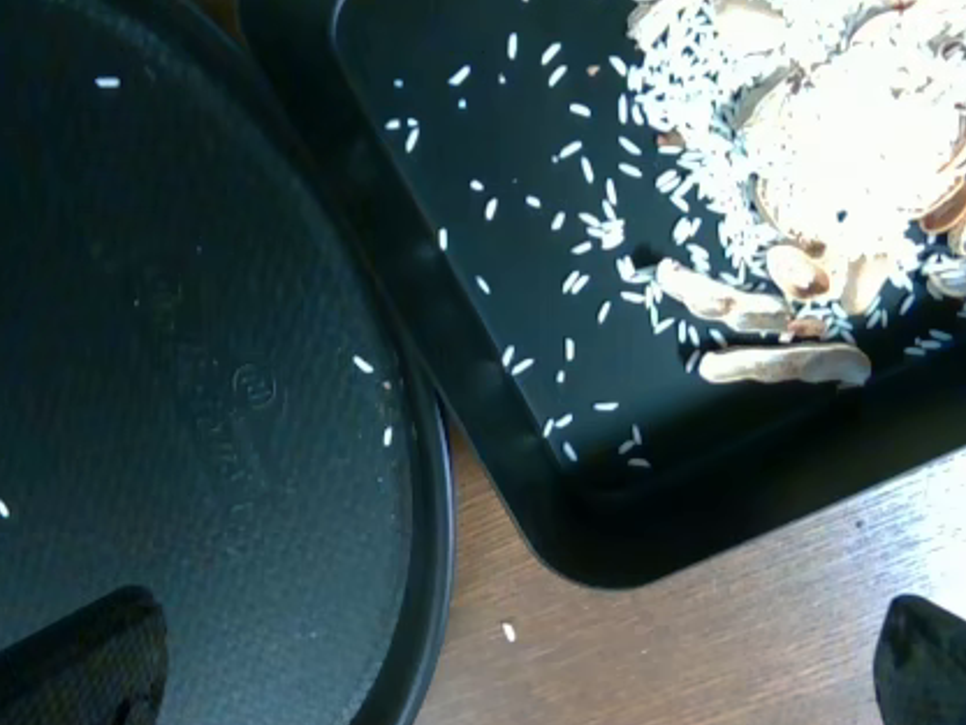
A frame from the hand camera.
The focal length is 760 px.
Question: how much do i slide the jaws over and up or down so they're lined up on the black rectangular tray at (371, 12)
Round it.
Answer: Left by 4 centimeters, up by 7 centimeters

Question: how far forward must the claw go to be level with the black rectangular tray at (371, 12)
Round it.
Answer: Roughly 15 centimeters

